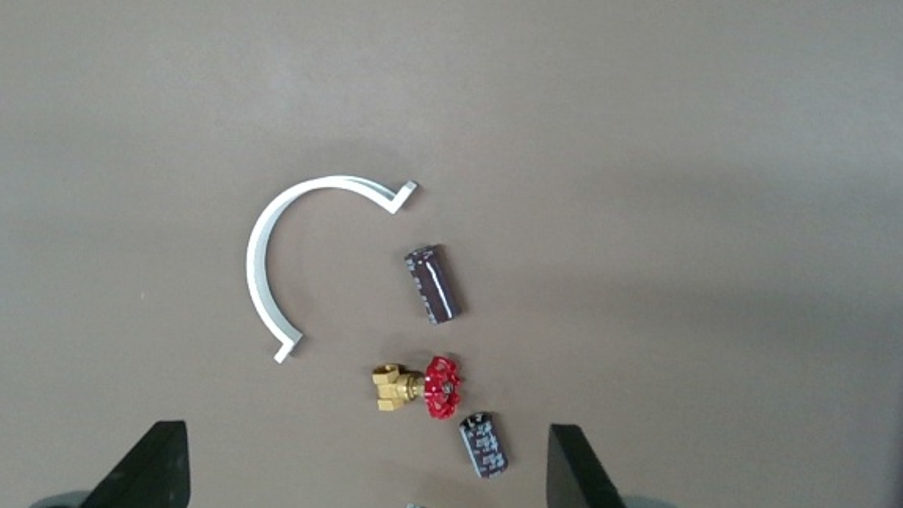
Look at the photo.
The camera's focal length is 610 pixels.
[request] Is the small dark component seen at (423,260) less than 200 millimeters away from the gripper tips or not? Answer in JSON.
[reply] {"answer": false}
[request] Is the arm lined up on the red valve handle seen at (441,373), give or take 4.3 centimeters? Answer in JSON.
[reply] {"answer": false}
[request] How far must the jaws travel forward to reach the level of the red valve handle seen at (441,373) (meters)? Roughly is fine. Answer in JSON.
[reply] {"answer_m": 0.33}
